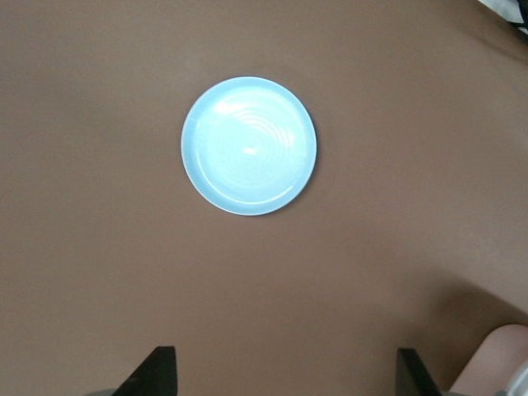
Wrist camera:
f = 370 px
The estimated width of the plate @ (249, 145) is 189 mm.
